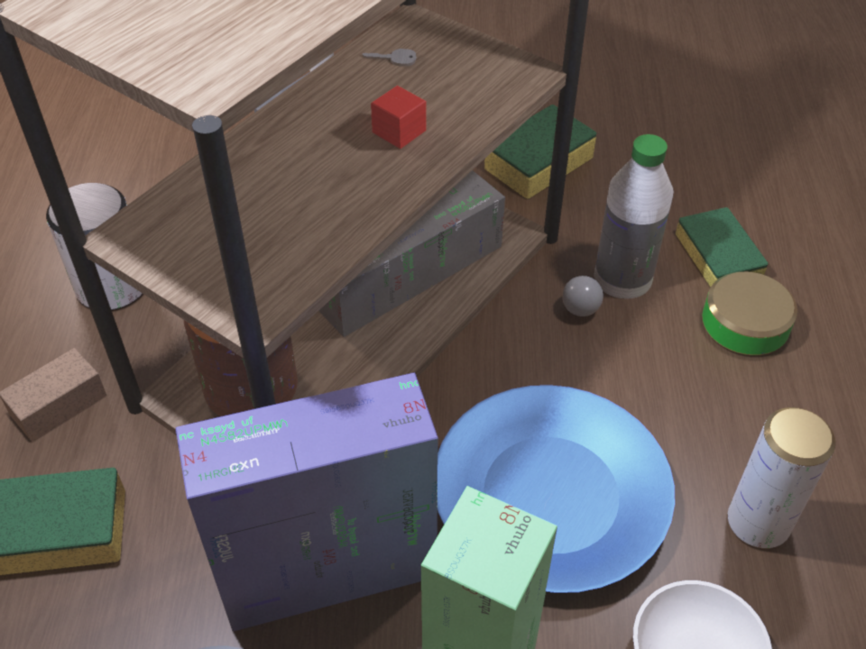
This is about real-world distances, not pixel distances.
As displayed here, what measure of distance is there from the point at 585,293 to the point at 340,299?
237 millimetres

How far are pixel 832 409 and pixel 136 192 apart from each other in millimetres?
758

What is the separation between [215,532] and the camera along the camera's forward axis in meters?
0.701

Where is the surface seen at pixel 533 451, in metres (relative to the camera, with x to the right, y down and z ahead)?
(0.090, 0.113, 0.921)

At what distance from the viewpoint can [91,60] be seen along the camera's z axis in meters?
0.605

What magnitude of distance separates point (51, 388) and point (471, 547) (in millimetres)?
473

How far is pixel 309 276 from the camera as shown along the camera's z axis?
771 millimetres

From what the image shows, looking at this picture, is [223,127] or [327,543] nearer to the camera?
[223,127]

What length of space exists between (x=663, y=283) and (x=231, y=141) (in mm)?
461

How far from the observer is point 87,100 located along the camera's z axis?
49.42 inches

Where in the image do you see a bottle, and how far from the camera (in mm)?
(634, 221), 965 mm

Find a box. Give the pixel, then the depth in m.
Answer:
[314,498], 0.704 m

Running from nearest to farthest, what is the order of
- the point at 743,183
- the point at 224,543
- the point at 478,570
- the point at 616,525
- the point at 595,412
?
the point at 478,570
the point at 224,543
the point at 616,525
the point at 595,412
the point at 743,183

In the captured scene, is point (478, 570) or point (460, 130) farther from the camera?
point (460, 130)

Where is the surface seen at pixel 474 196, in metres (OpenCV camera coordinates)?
(0.041, -0.126, 1.022)

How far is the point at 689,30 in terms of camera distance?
135.4 cm

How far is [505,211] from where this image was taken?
111.1 centimetres

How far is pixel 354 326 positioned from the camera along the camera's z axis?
3.264ft

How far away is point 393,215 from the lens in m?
0.813
